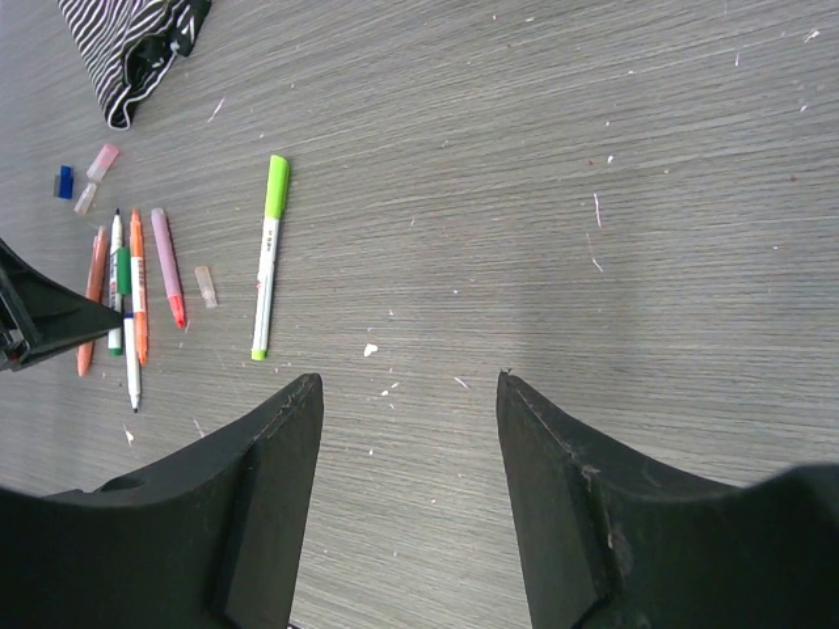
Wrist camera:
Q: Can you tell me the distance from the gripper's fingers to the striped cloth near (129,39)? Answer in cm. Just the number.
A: 44.1
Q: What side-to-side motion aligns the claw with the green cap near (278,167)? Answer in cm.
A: 8.9 left
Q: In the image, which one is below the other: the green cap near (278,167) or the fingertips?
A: the fingertips
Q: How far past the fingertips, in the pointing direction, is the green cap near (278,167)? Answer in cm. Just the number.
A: 22.1
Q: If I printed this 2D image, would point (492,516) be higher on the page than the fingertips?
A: no
